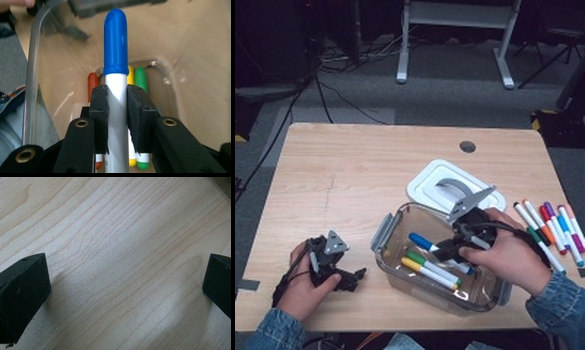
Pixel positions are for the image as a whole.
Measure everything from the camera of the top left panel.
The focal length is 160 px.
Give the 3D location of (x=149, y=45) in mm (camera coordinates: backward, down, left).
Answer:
(-258, -66, -55)

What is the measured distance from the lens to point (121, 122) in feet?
0.314

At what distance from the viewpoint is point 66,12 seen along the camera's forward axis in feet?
0.502

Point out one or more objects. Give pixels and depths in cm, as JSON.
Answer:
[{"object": "blue marker", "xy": [115, 46], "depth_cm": 11.0}]

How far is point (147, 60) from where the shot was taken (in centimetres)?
25.1

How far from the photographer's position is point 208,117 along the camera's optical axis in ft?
0.720

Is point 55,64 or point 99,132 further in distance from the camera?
point 55,64

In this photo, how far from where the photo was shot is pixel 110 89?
104 mm

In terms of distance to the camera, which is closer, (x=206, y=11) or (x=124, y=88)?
(x=124, y=88)

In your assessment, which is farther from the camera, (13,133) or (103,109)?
(13,133)

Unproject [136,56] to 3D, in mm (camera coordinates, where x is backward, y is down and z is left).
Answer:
(-256, -48, -34)

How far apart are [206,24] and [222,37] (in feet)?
0.098

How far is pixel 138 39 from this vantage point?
264 millimetres

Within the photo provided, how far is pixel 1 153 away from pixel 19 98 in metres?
0.103

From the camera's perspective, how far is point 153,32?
10.36 inches

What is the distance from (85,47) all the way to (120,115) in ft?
0.664

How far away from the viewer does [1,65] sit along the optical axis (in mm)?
1002

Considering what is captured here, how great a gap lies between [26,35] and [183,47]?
286mm
